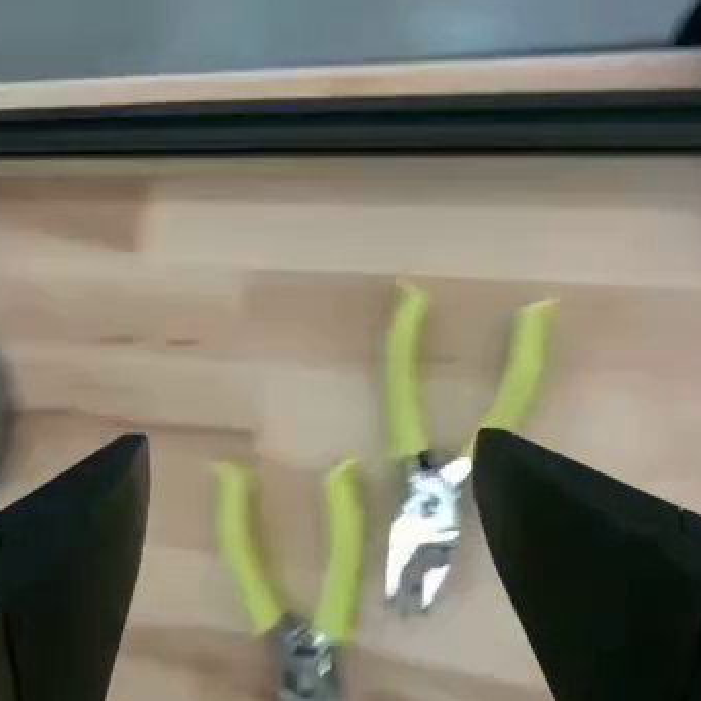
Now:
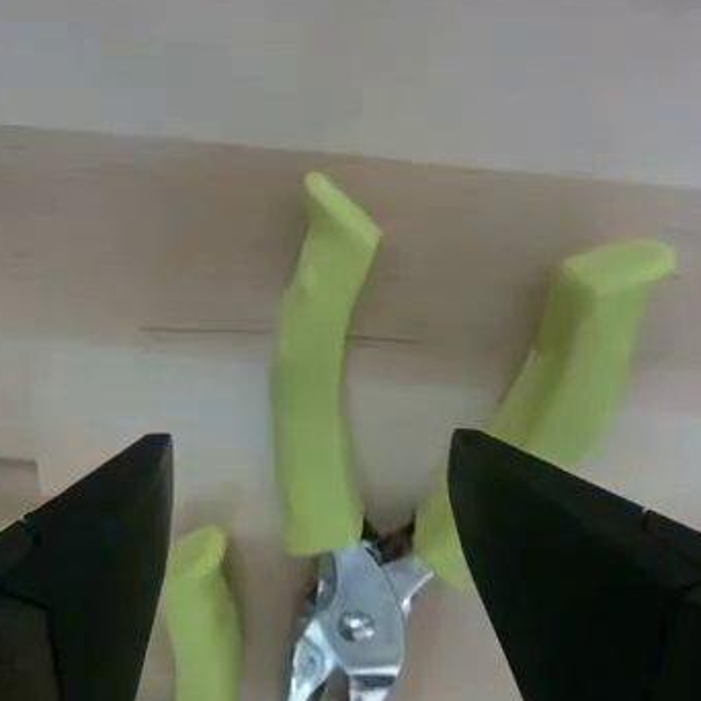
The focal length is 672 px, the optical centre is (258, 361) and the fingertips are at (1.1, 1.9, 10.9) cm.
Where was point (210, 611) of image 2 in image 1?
[349, 496]
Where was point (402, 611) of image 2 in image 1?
[457, 498]
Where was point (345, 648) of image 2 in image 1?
[424, 523]
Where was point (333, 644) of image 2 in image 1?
[416, 521]
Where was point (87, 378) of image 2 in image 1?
[287, 383]
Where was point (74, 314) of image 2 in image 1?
[285, 351]
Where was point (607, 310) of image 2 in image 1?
[531, 323]
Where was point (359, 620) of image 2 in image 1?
[430, 497]
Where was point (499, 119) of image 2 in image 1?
[480, 254]
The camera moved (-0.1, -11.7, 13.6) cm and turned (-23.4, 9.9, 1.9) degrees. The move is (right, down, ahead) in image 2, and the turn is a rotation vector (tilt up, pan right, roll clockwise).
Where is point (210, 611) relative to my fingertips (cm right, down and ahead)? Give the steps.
Same point in image 1: (349, 496)
Lens distortion: small
Corrected for the turn = (349, 496) rotated by (23.4, -9.9, -1.9) degrees = (231, 216)
Parallax in y = 216 − 611 = -395 px
Pixels from centre = 216 − 361 = -145 px
Depth = (focal length × move down − pixels from centre × move ahead) / parallax = (672 × (-11.7) − (-145) × 13.6) / (-395) = (-7862.4 − (-1972)) / (-395) = -5890.4 / (-395) = 14.9 cm
Right of the camera = (x − centre x) × depth / focal length = (210 − 258) × 14.9 / 672 = -1.1 cm
Down from the camera = (y − centre y) × depth / focal length = (611 − 361) × 14.9 / 672 = 5.5 cm
From the fingertips = (right, down, depth) − fingertips = (-1.1, 5.5, 14.9) − (1.1, 1.9, 10.9) = (-2.2, 3.6, 4.0) cm
Between the fingers? no
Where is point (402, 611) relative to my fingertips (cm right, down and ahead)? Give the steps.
Same point in image 1: (457, 498)
Lens distortion: small
Corrected for the turn = (457, 498) rotated by (23.4, -9.9, -1.9) degrees = (334, 214)
Parallax in y = 214 − 611 = -397 px
Pixels from centre = 214 − 361 = -147 px
Depth = (focal length × move down − pixels from centre × move ahead) / parallax = (672 × (-11.7) − (-147) × 13.6) / (-397) = (-7862.4 − (-1999.2)) / (-397) = -5863.2 / (-397) = 14.8 cm
Right of the camera = (x − centre x) × depth / focal length = (402 − 258) × 14.8 / 672 = 3.2 cm
Down from the camera = (y − centre y) × depth / focal length = (611 − 361) × 14.8 / 672 = 5.5 cm
From the fingertips = (right, down, depth) − fingertips = (3.2, 5.5, 14.8) − (1.1, 1.9, 10.9) = (2.1, 3.6, 3.9) cm
Between the fingers? no
